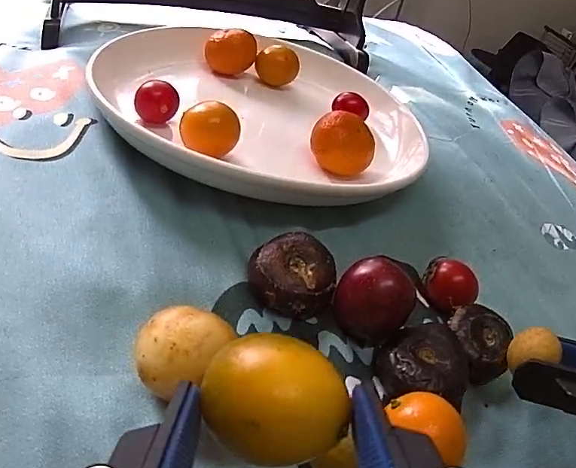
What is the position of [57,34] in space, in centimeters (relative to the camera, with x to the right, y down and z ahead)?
(-21.3, -19.2, 36.8)

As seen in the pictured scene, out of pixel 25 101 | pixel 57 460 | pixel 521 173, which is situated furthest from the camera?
pixel 521 173

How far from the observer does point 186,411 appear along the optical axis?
0.331ft

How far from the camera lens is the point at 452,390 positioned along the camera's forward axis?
0.619 ft

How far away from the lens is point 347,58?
21.10 inches

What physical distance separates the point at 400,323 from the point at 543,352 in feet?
0.231

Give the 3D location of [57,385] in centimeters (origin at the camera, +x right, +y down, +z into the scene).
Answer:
(-8.7, 5.6, 15.2)

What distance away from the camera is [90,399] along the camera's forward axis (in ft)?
0.504

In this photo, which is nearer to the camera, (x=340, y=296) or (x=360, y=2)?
(x=340, y=296)

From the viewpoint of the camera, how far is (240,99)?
0.362 m

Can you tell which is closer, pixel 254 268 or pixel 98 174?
pixel 254 268

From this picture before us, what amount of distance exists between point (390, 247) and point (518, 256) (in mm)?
117

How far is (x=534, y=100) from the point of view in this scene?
1102 mm

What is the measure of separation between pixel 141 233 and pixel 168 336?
8.4cm

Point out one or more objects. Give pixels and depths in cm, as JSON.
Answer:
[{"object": "large yellow-orange fruit", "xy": [266, 421], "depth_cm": 10.7}, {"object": "small ball", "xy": [533, 347], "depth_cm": 17.2}, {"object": "pale yellow fruit", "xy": [172, 350], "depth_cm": 15.1}]

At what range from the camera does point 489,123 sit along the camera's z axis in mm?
502

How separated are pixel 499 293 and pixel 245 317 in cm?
17.2

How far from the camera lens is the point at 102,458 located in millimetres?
138
